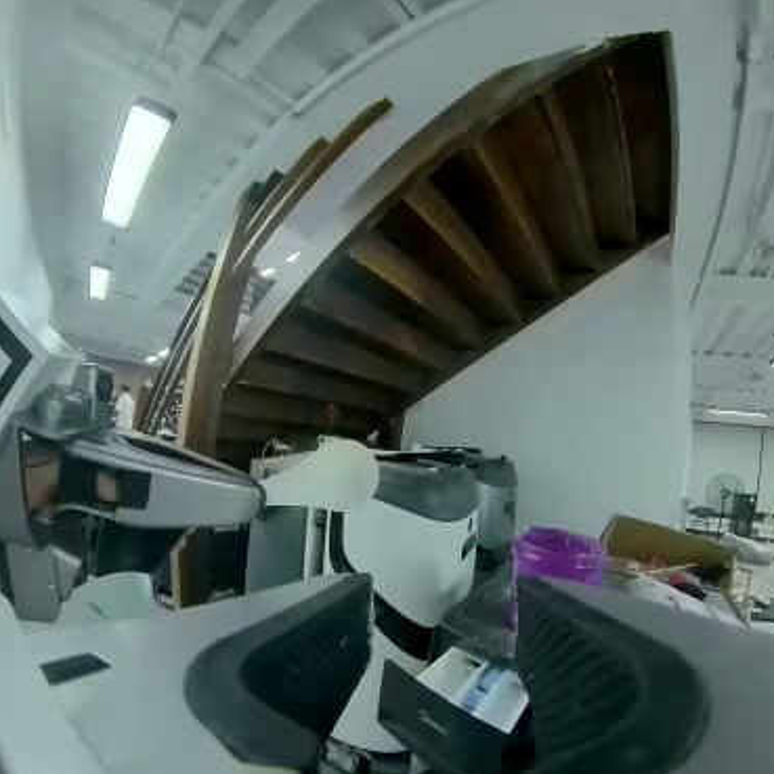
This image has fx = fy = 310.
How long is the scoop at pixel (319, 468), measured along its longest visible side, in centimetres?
Looks like 6.5 cm.
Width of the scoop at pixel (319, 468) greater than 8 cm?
no
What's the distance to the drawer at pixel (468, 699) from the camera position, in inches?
Looks like 15.5 in.
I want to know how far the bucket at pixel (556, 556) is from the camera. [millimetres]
Approximately 461 mm.
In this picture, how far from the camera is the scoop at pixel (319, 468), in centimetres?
19.5 cm, roughly.
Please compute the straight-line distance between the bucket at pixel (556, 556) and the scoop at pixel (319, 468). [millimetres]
About 418 mm apart.
